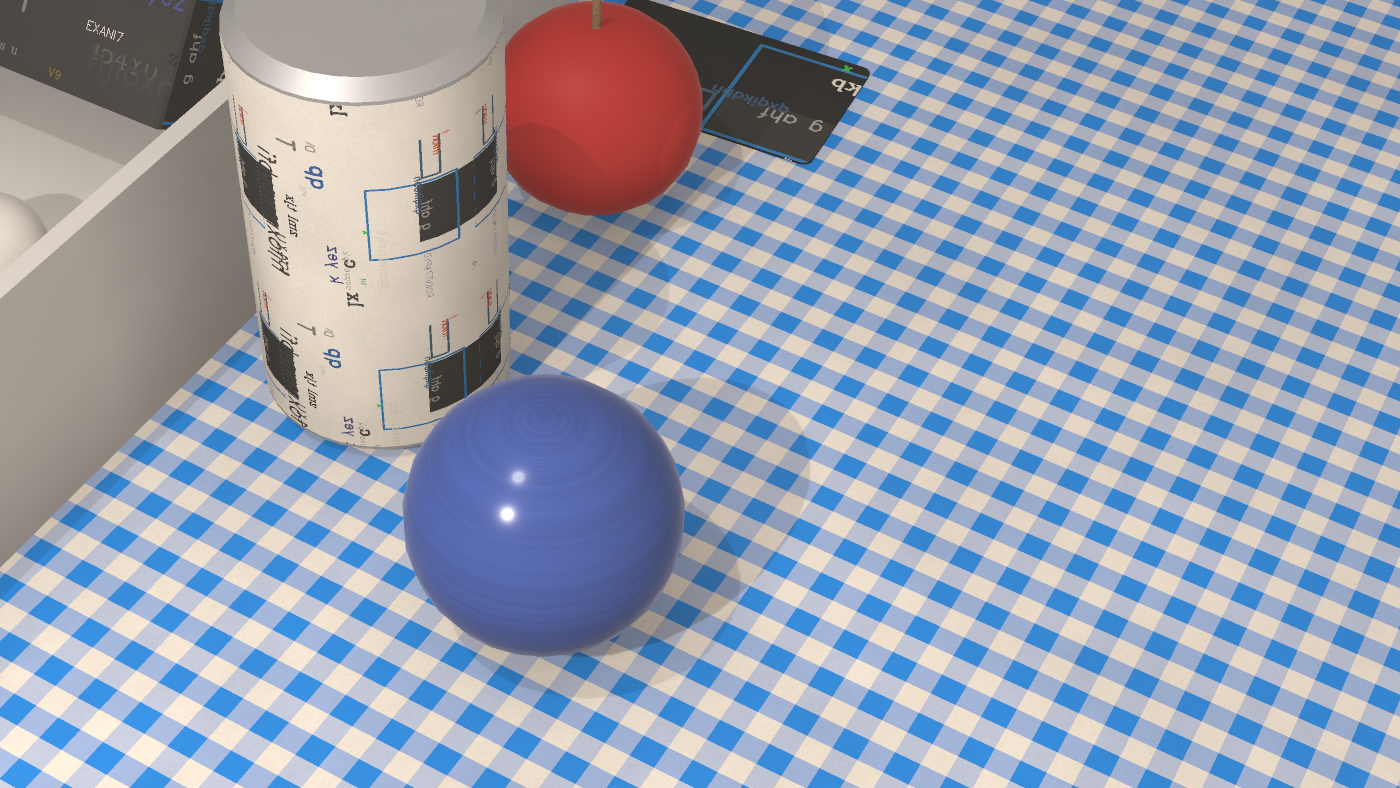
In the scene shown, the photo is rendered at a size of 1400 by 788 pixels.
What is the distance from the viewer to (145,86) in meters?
0.596

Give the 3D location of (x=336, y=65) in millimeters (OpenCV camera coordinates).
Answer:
(-82, -74, 485)

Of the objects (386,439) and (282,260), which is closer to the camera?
(282,260)

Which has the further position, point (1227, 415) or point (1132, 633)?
point (1227, 415)

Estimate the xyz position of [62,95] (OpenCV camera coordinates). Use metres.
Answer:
(-0.195, -0.091, 0.661)

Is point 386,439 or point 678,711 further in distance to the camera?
point 386,439

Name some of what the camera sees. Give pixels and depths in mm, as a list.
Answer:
- can (373,206): 505 mm

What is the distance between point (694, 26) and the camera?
706 mm

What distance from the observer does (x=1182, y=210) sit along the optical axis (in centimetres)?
65.4

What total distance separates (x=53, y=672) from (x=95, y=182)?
0.177 metres

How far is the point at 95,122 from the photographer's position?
2.142 feet

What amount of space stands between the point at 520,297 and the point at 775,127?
109 mm

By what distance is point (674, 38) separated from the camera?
0.620m

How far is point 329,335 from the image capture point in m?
0.536

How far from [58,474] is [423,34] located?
150 mm

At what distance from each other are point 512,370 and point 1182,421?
18.4 centimetres

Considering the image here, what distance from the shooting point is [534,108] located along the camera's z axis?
0.601 m

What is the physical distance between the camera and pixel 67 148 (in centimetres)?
64.4
